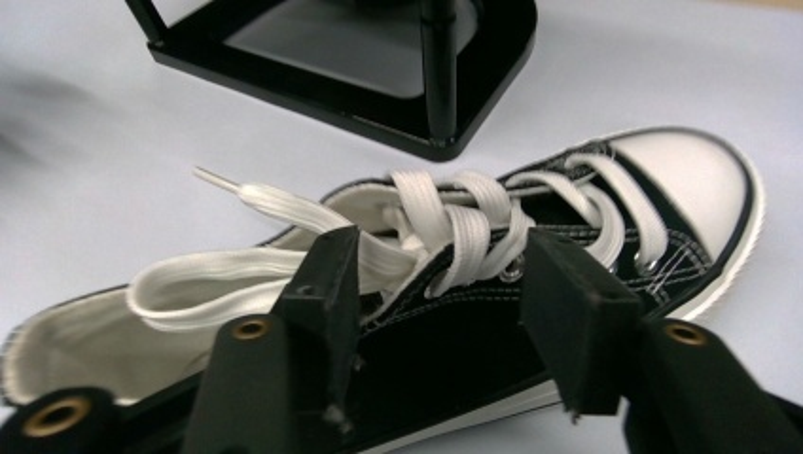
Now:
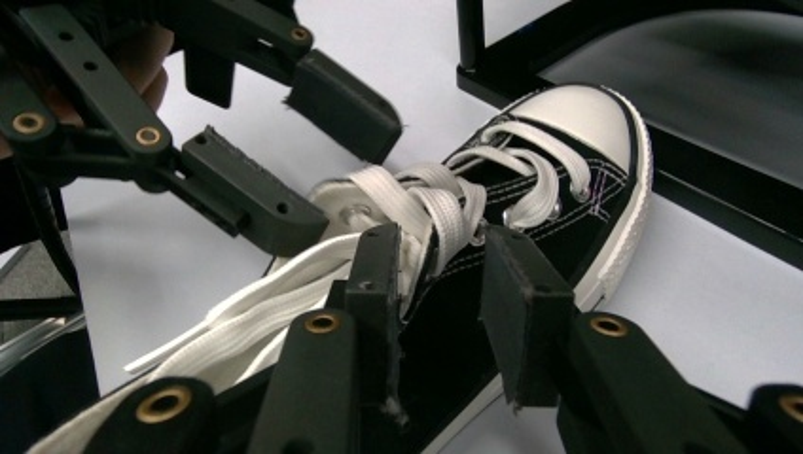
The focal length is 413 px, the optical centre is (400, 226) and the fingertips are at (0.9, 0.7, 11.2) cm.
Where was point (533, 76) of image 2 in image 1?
[219, 44]
